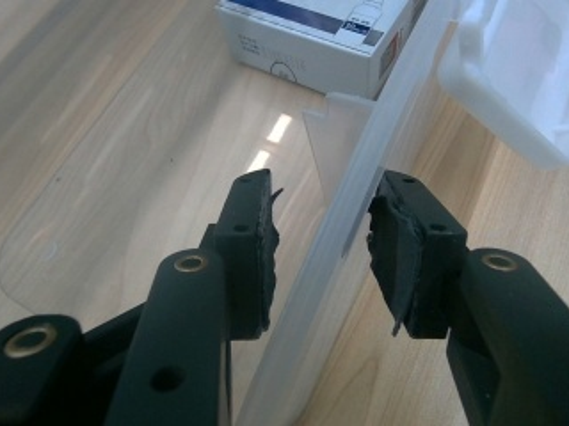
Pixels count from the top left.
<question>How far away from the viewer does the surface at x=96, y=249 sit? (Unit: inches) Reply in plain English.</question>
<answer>The distance from the camera to the surface at x=96, y=249 comes out to 7.7 in.</answer>
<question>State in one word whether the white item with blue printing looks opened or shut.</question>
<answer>Shut</answer>
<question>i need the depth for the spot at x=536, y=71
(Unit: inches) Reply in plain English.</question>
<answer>From where the picture was taken, the spot at x=536, y=71 is about 4.5 in away.</answer>
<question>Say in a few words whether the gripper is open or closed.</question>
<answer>It is open</answer>
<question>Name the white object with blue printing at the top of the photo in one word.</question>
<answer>Box</answer>
